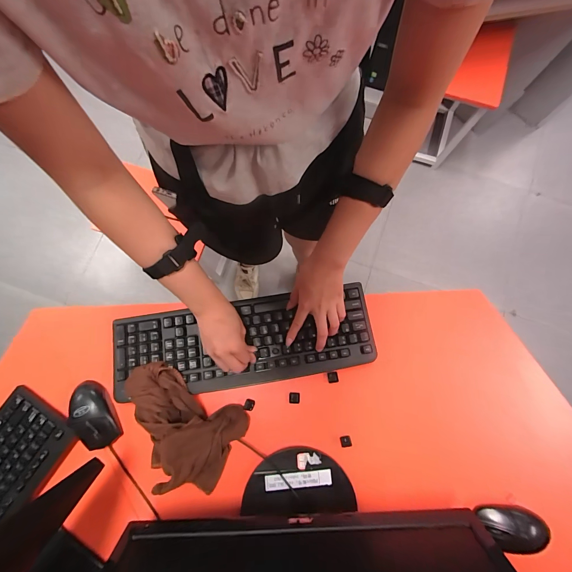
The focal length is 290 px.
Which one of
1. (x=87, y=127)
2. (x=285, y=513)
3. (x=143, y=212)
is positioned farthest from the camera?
(x=285, y=513)

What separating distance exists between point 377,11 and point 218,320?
14.18 inches

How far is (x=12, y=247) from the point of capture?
1.499 meters

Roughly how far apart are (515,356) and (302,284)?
0.411m

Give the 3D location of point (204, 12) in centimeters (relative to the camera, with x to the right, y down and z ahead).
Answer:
(-5.0, -16.8, 18.1)

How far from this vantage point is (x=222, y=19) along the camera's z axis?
0.611 ft

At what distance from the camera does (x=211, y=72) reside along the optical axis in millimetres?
220

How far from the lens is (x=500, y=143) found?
1.541 meters

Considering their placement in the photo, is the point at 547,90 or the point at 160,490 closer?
the point at 160,490

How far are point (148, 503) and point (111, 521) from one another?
2.38 inches

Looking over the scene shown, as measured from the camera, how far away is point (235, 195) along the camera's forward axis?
1.222ft

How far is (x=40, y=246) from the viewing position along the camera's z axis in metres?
1.515

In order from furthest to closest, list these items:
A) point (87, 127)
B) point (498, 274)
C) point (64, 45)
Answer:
point (498, 274) → point (87, 127) → point (64, 45)

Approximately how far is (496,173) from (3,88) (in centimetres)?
186.1

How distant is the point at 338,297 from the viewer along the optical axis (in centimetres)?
45.9

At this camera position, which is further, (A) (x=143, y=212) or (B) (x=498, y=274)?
(B) (x=498, y=274)

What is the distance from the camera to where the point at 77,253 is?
1494 millimetres

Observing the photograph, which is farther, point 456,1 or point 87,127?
point 87,127

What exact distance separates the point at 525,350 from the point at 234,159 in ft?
1.888

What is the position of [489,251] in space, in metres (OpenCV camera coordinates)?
(0.875, -0.147, 1.268)

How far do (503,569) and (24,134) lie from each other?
0.651 meters

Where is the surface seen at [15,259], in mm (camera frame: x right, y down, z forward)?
(-1346, -131, 1468)

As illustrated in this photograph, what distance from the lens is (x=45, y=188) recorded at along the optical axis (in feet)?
5.387
